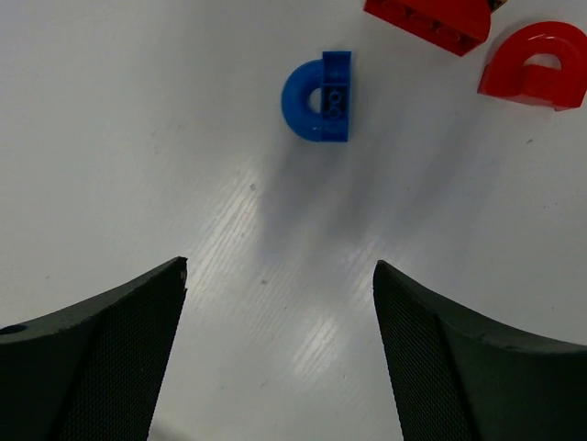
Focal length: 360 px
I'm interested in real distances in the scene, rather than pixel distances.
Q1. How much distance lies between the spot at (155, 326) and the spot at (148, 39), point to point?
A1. 17.8 cm

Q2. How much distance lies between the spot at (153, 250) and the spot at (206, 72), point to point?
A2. 11.9 cm

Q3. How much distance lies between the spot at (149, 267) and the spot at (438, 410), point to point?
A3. 20.8 cm

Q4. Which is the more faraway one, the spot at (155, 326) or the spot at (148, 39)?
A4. the spot at (148, 39)

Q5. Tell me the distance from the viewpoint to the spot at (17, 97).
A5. 22.7 cm

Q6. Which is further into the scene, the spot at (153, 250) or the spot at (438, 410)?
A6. the spot at (153, 250)

